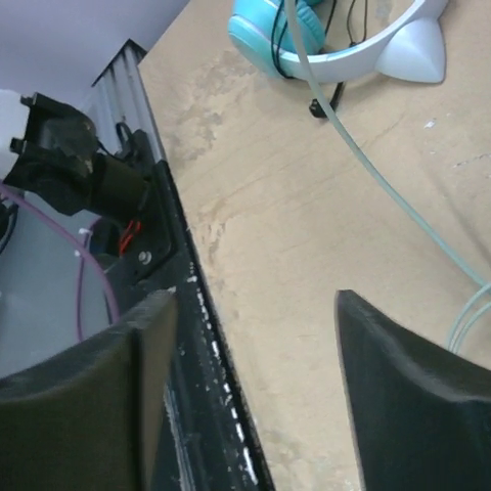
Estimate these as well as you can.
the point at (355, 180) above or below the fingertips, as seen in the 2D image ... above
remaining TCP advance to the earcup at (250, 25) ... 283 mm
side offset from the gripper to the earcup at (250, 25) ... 6 mm left
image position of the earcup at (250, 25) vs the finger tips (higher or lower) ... higher
